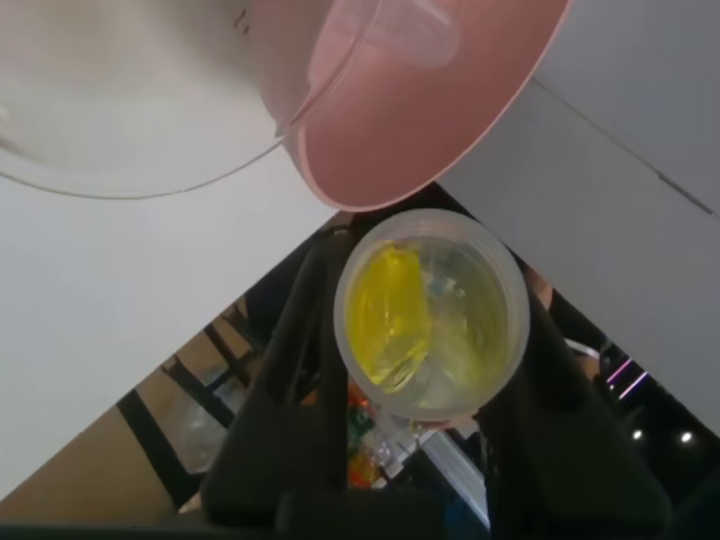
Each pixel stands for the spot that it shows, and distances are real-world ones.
[request] Tell me the distance between the point at 636,29 and the point at 32,404. Round it.
[reply] Best guess: 42 centimeters.
[request] what is distance of the point at 636,29 to the camera
Round it.
[reply] The camera is 28 centimeters from the point at 636,29.
[request] What is the distance between the camera and the point at 690,132? Round it.
[reply] I'd estimate 30 centimeters.
[request] I want to know how far the point at 17,314 is from the camera. Round it.
[reply] Close to 24 centimeters.
